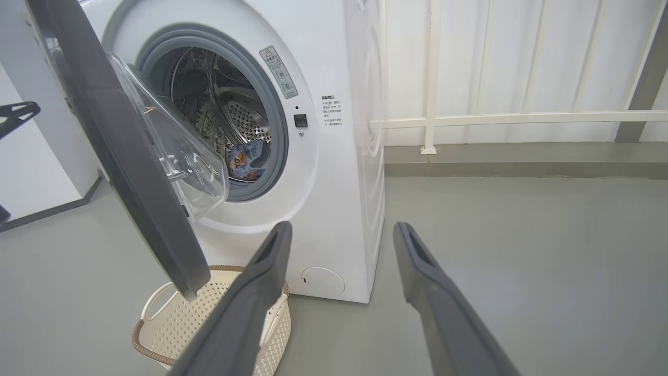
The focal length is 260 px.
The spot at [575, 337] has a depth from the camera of 46.5 cm.
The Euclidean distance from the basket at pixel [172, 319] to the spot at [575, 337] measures 81.7 cm.
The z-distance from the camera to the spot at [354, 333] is 54.0 cm.
